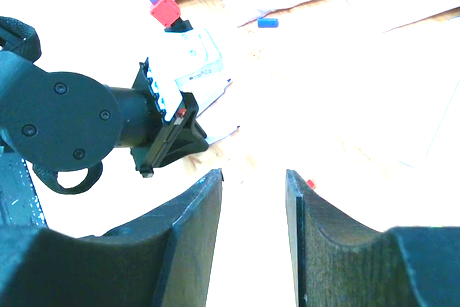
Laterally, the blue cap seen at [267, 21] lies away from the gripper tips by 0.009 m right.
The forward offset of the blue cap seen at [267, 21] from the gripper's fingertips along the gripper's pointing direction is 0.336 m.
